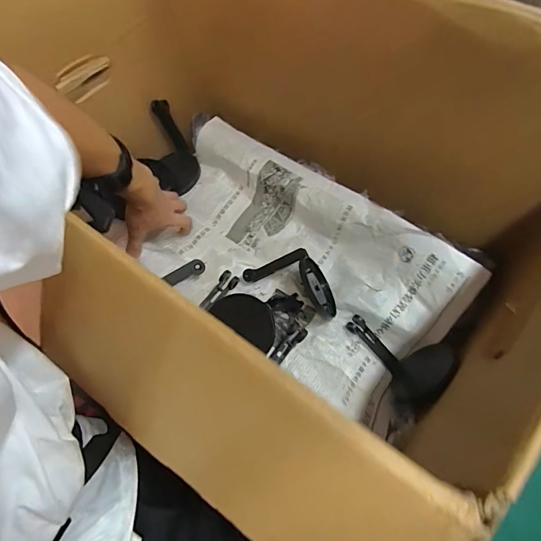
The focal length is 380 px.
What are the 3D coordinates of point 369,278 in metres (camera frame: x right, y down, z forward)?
(0.158, 0.013, 0.598)

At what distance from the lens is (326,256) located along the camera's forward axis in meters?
0.635

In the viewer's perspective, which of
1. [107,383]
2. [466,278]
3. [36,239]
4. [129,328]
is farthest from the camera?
[466,278]

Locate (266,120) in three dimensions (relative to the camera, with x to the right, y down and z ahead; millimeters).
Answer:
(-6, -273, 711)

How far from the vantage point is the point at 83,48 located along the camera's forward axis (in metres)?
0.540

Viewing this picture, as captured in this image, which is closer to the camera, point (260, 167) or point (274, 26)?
point (274, 26)

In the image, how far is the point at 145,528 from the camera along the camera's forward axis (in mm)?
368

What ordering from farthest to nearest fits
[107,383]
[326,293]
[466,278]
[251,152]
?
[251,152] > [326,293] > [466,278] > [107,383]

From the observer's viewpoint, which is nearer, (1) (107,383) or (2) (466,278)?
(1) (107,383)

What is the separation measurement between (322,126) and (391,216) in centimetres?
23.9

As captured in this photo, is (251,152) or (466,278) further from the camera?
(251,152)

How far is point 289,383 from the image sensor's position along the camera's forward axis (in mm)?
209

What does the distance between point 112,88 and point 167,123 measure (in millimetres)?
115

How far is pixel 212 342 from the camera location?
0.230 meters

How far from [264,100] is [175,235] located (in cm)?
27.8

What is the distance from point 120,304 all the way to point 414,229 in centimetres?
41.1

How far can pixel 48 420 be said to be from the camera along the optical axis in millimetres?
316

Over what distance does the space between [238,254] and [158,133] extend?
266 mm

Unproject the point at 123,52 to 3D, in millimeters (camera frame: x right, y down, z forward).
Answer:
(-213, -316, 580)

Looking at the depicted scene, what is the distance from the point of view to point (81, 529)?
343 mm

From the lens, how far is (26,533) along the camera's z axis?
11.43 inches

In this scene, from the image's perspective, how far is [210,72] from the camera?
637mm

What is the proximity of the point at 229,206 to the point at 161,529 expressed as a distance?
489 millimetres
